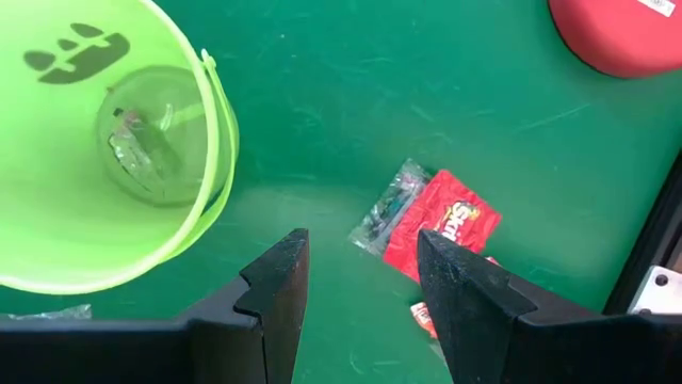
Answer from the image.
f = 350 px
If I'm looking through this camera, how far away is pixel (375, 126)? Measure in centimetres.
approximately 26.9 centimetres
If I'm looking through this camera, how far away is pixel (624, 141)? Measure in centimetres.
approximately 27.8 centimetres
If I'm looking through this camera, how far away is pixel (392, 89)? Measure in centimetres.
approximately 26.7 centimetres
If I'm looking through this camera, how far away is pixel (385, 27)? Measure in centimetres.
approximately 26.1 centimetres
